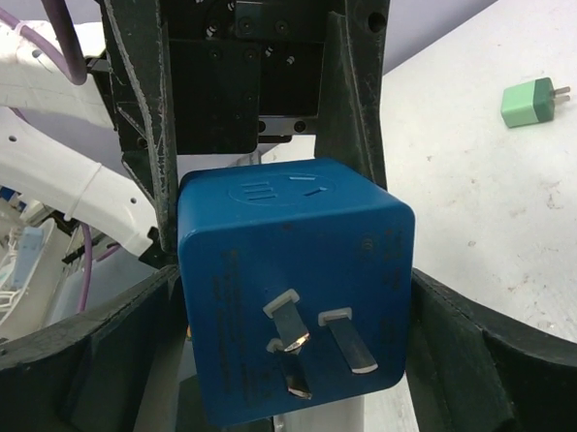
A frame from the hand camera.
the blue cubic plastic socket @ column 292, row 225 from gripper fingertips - 55 mm
